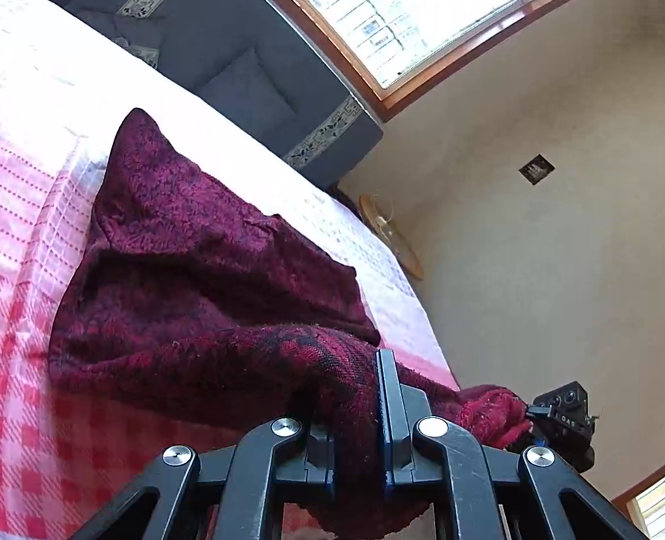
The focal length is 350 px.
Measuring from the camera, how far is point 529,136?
1.92m

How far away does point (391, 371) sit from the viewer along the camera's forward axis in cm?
10.5

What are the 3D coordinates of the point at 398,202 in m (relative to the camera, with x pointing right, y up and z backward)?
(0.431, 0.446, -2.268)

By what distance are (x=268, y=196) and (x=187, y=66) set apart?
35.41 inches

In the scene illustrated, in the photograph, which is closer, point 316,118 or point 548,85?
point 316,118

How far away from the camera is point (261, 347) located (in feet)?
0.34

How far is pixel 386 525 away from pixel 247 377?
0.210 feet

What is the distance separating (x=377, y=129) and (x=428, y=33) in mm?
717

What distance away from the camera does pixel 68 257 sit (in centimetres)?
23.3

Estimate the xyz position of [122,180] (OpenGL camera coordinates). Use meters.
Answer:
(-0.192, 0.080, -0.273)

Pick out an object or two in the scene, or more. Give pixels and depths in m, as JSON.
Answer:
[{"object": "dark red knitted garment", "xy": [195, 274], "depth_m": 0.296}, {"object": "dark grey sofa", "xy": [218, 45], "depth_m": 1.097}]

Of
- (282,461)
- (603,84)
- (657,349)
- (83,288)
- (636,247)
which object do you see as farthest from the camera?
(603,84)

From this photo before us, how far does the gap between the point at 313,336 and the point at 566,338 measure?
1.86m

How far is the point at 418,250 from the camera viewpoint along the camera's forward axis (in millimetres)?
2174

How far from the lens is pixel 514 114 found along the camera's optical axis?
194.7cm

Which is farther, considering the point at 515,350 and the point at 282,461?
the point at 515,350

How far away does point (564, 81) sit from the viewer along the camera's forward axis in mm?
1783

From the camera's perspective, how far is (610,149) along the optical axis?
5.101 feet
